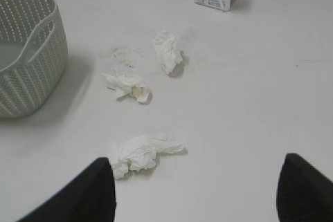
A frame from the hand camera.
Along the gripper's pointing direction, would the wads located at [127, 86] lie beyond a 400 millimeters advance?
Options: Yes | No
No

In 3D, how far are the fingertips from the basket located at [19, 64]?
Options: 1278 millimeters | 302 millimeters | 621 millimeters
302 millimeters

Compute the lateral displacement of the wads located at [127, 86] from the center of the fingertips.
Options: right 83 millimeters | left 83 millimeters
left 83 millimeters

